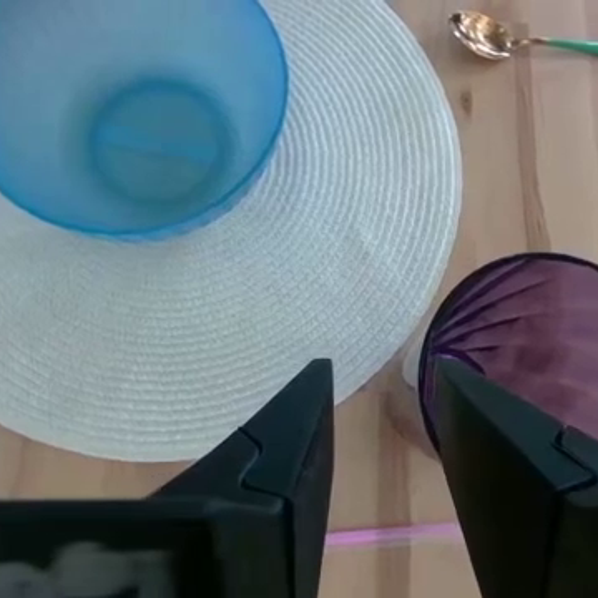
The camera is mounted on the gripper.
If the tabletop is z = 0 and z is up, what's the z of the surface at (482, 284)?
153 mm.

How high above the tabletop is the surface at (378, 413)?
0 mm.

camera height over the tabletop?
327 mm.

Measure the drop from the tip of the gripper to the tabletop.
218 mm.

